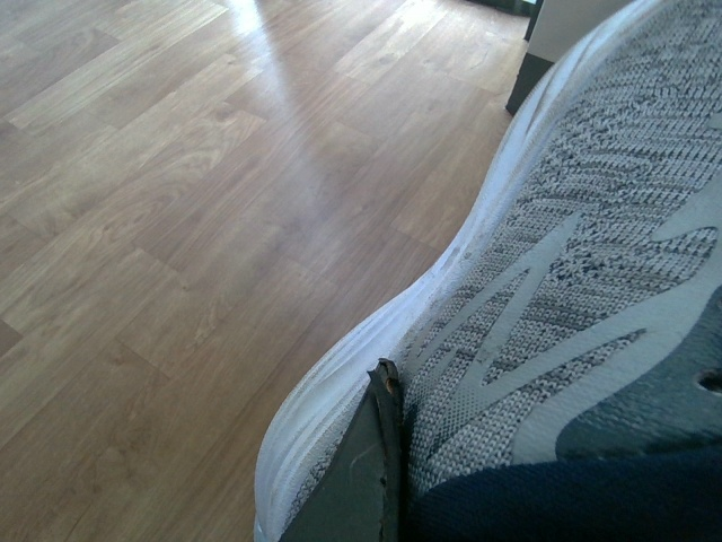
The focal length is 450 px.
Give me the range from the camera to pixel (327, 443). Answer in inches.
Around 4.1 in

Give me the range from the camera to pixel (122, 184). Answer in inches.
Around 29.7 in

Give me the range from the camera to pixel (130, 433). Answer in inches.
Around 20.9 in

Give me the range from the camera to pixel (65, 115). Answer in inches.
Around 33.9 in

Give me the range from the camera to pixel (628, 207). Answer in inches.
Around 3.5 in

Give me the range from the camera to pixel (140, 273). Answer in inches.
Around 25.7 in

